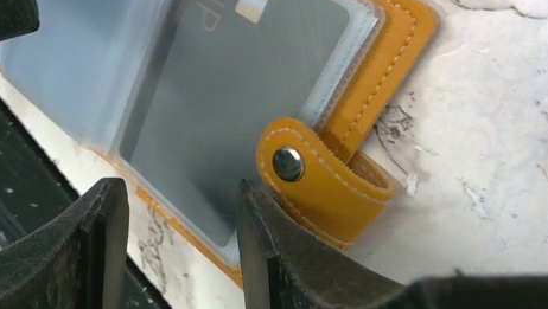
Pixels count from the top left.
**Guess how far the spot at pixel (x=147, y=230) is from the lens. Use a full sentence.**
The range from the camera to the spot at pixel (x=147, y=230) is 7.7 inches.

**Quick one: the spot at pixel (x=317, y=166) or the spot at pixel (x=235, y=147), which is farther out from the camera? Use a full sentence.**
Comparing the spot at pixel (x=317, y=166) and the spot at pixel (x=235, y=147), the more distant object is the spot at pixel (x=235, y=147).

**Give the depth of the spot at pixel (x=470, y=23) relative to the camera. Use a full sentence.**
The spot at pixel (x=470, y=23) has a depth from the camera of 5.0 inches.

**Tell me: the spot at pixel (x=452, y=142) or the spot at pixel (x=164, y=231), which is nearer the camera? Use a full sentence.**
Of the spot at pixel (x=452, y=142) and the spot at pixel (x=164, y=231), nearest the camera position is the spot at pixel (x=452, y=142).

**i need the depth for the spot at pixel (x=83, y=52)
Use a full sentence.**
The spot at pixel (x=83, y=52) is at a depth of 6.9 inches.

